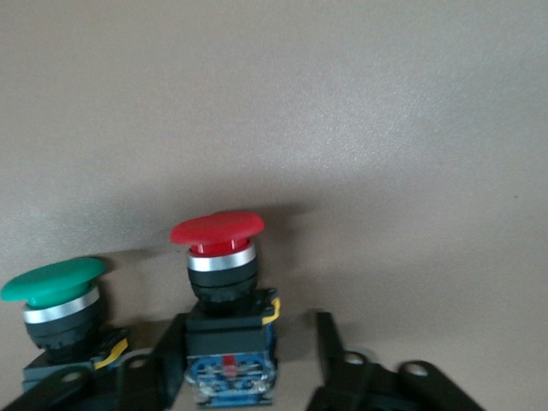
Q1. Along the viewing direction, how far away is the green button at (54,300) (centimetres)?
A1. 14

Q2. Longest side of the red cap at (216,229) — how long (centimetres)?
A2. 4

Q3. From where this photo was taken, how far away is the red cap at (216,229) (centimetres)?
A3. 13

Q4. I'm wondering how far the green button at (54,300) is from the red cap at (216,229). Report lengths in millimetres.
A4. 78

